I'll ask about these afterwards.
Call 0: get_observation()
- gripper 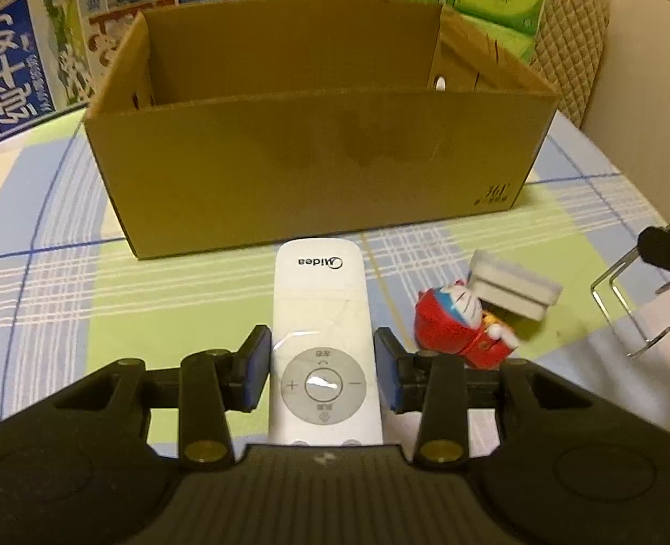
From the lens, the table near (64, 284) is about 26.7 centimetres away.
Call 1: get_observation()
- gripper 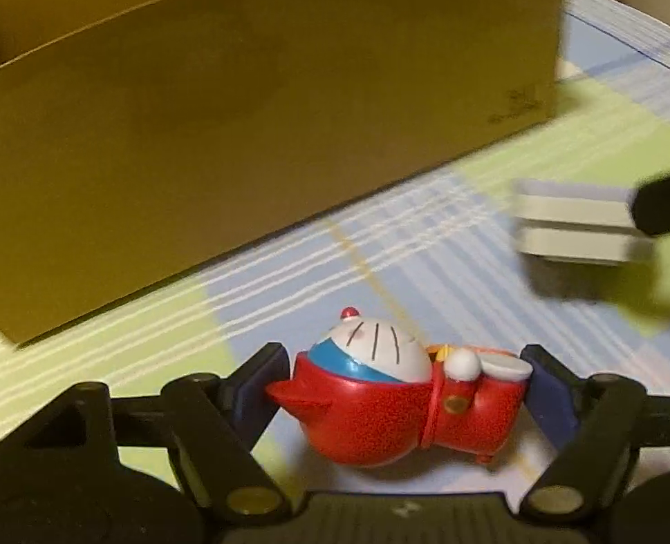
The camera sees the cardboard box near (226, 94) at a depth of 18.7 centimetres.
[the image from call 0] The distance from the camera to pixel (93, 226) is 30.6 centimetres.
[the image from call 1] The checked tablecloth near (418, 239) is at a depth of 23.9 centimetres.
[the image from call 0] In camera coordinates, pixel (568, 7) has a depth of 62.2 centimetres.
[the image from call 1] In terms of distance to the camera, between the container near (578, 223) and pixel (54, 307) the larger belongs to pixel (54, 307).
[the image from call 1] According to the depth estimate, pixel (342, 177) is 24.4 centimetres from the camera.
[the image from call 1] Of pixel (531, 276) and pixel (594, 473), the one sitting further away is pixel (531, 276).
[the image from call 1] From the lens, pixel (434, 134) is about 25.0 centimetres away.
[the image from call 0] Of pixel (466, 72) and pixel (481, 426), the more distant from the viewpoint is pixel (466, 72).
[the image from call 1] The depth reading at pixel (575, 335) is 19.0 centimetres.
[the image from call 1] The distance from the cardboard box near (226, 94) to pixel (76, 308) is 12.5 centimetres.
